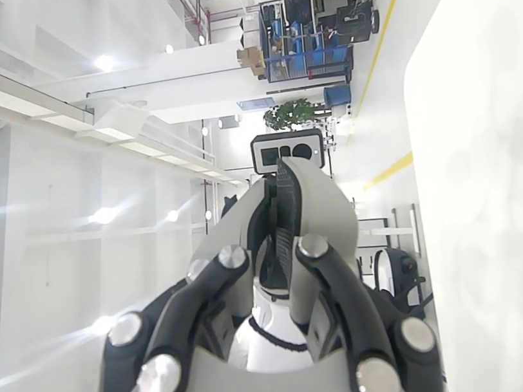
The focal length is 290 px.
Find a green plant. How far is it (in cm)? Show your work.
Position in the image: (296, 112)
Endpoints: (267, 124), (314, 105)
Apparent size = √((314 - 267)² + (124 - 105)²) = 51 px
Physical size ≈ 109.1 cm
Depth = focal length × physical size / apparent size = 290 × 109.1 / 51 = 620.4 cm
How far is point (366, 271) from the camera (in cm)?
358.3
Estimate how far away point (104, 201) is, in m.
4.99
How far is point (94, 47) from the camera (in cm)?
487.4
